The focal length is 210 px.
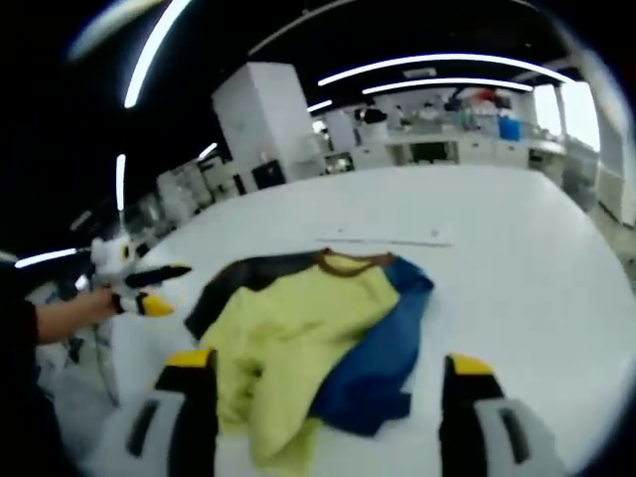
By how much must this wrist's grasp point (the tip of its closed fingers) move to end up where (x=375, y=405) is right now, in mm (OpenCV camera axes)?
(30, 70, 13)

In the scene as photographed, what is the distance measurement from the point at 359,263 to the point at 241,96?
10.304ft

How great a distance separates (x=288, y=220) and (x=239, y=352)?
0.503 metres

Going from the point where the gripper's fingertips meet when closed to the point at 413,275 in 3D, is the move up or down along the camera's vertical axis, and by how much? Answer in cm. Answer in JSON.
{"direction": "up", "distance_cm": 3.1}

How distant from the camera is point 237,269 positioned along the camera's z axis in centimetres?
36.5

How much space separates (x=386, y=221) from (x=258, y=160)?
9.145ft

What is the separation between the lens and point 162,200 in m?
4.304

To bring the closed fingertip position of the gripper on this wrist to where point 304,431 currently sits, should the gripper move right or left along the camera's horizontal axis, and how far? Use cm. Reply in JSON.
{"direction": "left", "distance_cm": 3.1}

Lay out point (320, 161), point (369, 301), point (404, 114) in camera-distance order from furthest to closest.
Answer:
point (404, 114) → point (320, 161) → point (369, 301)

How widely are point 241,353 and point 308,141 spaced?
8.857 ft

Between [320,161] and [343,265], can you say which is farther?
[320,161]

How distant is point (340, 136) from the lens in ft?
6.942

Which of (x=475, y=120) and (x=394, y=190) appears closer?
(x=394, y=190)

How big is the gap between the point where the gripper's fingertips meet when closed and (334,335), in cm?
6.5

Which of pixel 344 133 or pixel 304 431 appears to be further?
pixel 344 133

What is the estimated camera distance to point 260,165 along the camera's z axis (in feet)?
8.329

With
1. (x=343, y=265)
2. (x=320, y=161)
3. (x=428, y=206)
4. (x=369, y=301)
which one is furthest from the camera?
(x=320, y=161)

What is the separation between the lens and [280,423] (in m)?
0.124

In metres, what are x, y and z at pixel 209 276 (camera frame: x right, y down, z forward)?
(-0.304, 0.051, 0.482)

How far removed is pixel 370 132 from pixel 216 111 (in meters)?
2.501

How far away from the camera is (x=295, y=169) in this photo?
2713 millimetres

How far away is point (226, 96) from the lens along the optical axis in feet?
7.185

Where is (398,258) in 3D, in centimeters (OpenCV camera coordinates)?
(11.5, 0.2, 31.6)

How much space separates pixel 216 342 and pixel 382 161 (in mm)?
2271

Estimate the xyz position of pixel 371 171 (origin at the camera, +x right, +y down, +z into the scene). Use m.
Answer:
(0.211, -0.401, 0.900)

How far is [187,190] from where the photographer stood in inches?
191.25

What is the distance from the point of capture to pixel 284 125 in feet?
8.051
